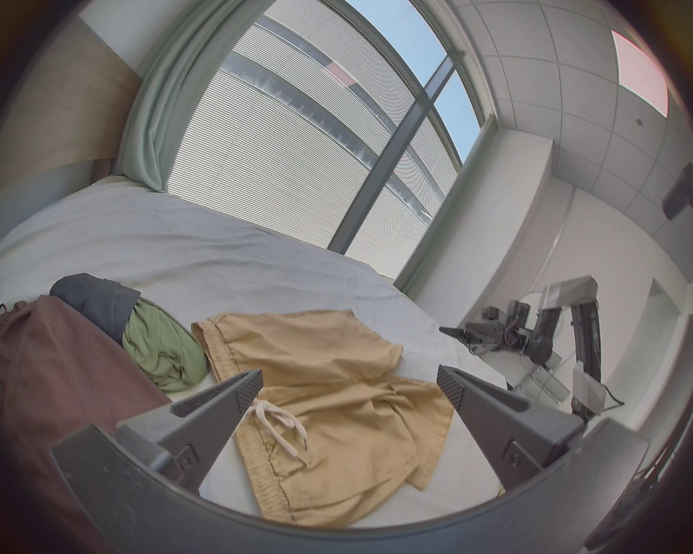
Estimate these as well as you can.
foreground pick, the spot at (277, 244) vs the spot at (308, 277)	The spot at (308, 277).
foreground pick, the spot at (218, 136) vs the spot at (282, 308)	The spot at (282, 308).
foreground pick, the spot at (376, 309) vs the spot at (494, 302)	The spot at (376, 309).
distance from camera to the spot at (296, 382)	25.4 cm.
